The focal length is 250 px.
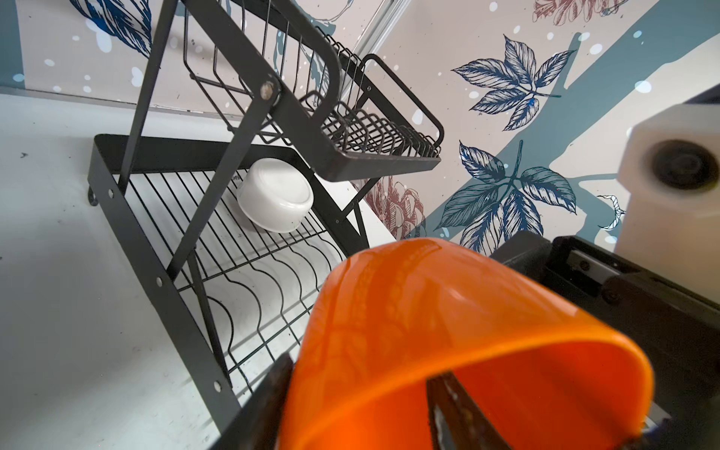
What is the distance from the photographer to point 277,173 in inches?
15.01

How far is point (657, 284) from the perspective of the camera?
0.388ft

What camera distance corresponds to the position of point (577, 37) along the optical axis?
0.484 m

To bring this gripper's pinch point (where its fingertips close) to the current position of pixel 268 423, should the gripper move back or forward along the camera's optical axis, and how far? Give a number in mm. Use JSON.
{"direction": "back", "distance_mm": 25}

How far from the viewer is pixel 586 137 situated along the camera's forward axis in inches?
20.05

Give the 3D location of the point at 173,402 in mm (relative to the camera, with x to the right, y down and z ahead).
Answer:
(-160, 149, 219)

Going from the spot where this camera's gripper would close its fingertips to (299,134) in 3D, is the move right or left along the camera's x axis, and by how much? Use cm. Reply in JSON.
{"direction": "left", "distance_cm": 3.0}

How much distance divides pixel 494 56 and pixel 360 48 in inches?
12.89

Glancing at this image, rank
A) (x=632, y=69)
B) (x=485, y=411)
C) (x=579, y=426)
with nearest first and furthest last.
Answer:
(x=579, y=426), (x=485, y=411), (x=632, y=69)

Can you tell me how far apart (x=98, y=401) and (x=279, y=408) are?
22.2cm

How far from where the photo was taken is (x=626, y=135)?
48.2 centimetres

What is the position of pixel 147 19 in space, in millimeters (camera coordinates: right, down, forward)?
(-299, -263, 356)

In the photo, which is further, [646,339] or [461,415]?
[646,339]

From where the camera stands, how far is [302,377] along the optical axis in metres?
0.070

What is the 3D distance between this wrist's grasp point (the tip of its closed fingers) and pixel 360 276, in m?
0.031

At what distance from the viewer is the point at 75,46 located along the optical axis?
12.74 inches

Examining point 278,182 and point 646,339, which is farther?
point 278,182

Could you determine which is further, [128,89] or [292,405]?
[128,89]

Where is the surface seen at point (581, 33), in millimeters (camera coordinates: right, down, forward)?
(426, -331, 481)

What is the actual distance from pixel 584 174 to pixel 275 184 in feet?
2.003

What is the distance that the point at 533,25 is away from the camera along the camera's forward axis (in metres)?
0.511

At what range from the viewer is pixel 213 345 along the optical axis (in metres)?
0.199

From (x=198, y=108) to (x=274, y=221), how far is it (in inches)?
12.33

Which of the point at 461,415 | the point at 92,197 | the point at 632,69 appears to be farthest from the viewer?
the point at 632,69

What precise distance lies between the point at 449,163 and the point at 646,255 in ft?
1.774

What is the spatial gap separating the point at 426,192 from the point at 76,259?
645 millimetres

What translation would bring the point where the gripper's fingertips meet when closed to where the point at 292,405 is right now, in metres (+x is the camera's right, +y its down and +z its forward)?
(-0.017, -0.005, -0.028)
